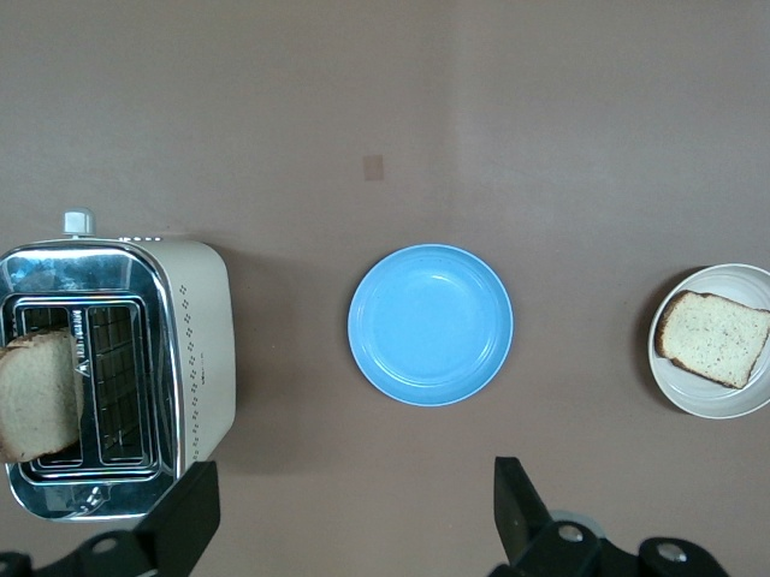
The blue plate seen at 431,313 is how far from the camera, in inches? That's 23in.
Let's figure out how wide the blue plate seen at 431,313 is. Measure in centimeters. 20cm
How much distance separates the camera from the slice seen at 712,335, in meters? It's about 0.58m away.
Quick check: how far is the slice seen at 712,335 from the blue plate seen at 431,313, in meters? Estimated: 0.35m.
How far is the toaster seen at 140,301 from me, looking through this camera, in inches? 15in.
